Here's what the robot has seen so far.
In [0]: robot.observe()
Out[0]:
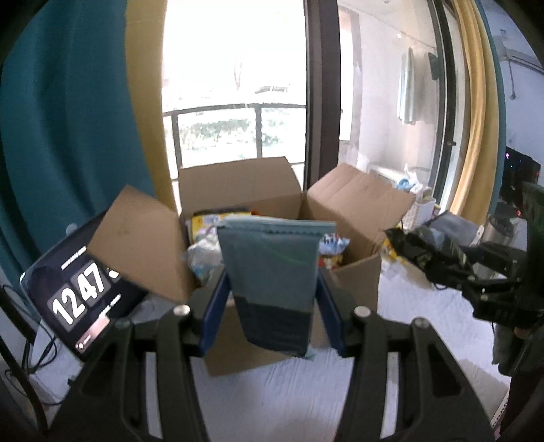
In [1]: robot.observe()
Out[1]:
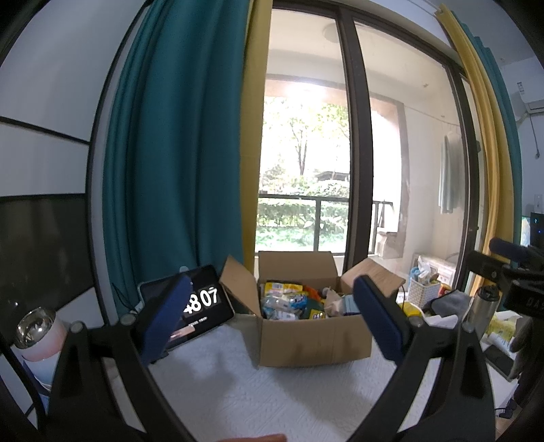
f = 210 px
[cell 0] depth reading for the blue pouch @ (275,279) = 9.8 cm
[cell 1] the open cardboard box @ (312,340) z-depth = 37.7 cm
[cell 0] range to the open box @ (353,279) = 24.7 cm
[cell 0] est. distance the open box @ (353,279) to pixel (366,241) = 7.9 cm
